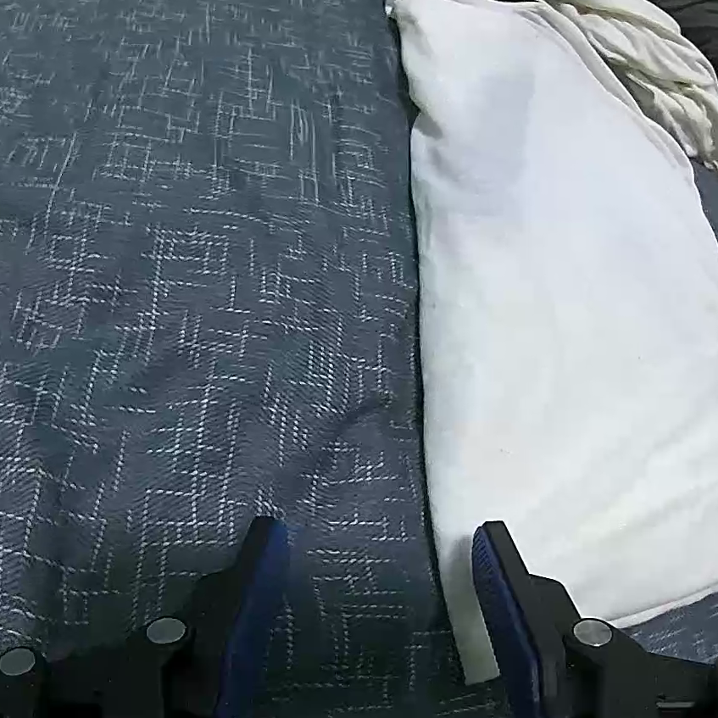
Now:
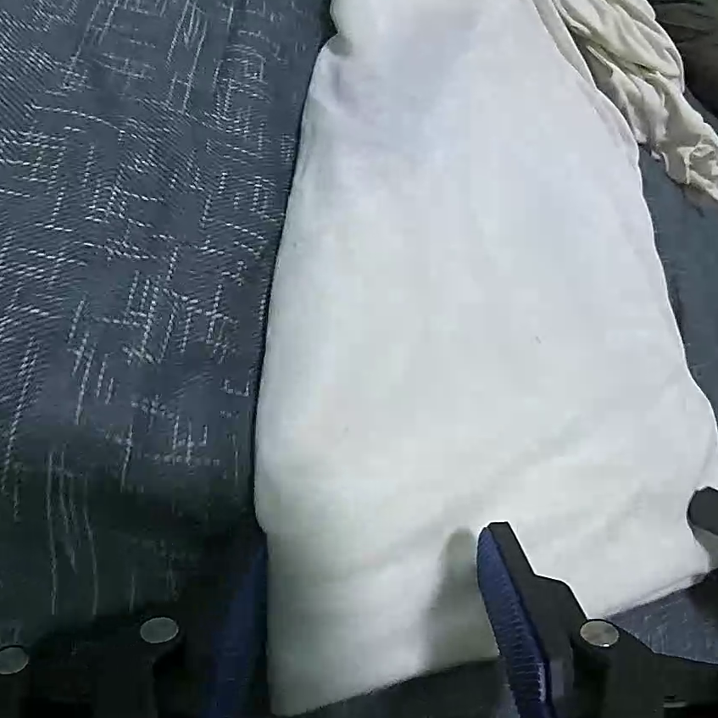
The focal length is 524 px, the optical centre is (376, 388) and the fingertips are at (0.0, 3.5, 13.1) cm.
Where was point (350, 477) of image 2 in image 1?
[511, 484]
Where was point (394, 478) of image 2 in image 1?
[545, 481]
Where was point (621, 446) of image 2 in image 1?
out of view
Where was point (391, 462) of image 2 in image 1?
[540, 469]
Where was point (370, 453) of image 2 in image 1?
[523, 463]
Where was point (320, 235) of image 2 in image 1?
[452, 295]
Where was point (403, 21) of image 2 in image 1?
[474, 94]
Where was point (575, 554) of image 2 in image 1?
[701, 527]
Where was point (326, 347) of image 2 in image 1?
[474, 384]
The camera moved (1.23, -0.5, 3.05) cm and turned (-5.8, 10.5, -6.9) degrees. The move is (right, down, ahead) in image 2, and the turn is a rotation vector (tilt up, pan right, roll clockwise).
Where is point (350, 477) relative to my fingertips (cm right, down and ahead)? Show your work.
Same point in image 1: (511, 484)
Lens distortion: small
With the camera's turn undone = (511, 484) rotated by (5.8, -10.5, 6.9) degrees = (402, 437)
Parallax in x = 402 - 350 = 52 px
Pixels from centre = 402 - 376 = 26 px
Depth = (focal length · move right - pixels from centre · move ahead) / parallax = (524 · 1.23 - 26 · 3.05) / 52 = (644.52 - 79.3) / 52 = 565.22 / 52 = 10.9 cm
Right of the camera = (x - centre x) · depth / focal length = (350 - 376) · 10.9 / 524 = -0.5 cm
Down from the camera = (y - centre y) · depth / focal length = (477 - 388) · 10.9 / 524 = 1.9 cm
From the fingertips = (right, down, depth) - fingertips = (-0.5, 1.9, 10.9) - (0.0, 3.5, 13.1) = (-0.5, -1.6, -2.2) cm
Is that point where the fingertips would close? no
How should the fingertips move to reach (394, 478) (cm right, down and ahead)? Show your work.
Same point in image 1: (545, 481)
Lens distortion: too large to triangulate
Estimated depth ≈ 12.2 cm
Right of the camera = (x - centre x) · depth / focal length = (394 - 376) · 12.2 / 524 = 0.4 cm
Down from the camera = (y - centre y) · depth / focal length = (478 - 388) · 12.2 / 524 = 2.1 cm
From the fingertips = (right, down, depth) - fingertips = (0.4, 2.1, 12.2) - (0.0, 3.5, 13.1) = (0.4, -1.4, -0.9) cm
Is that point where the fingertips would close? maybe
